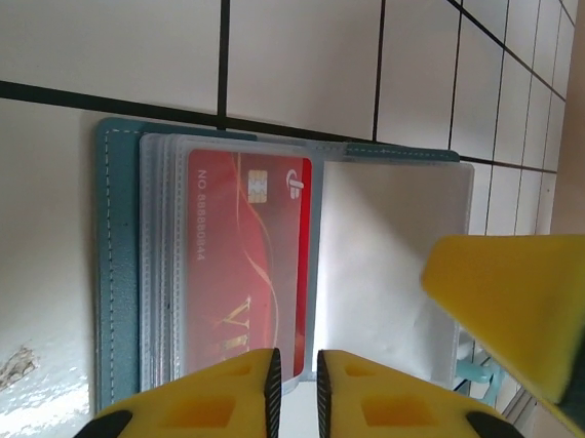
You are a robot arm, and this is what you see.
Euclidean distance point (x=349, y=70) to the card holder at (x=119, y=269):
5.4 inches
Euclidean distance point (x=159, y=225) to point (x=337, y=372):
2.7 inches
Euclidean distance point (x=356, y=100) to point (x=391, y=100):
1.3 inches
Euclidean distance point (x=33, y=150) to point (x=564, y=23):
24.4 inches
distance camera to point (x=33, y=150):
4.0 inches
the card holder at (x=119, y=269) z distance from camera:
4.5 inches
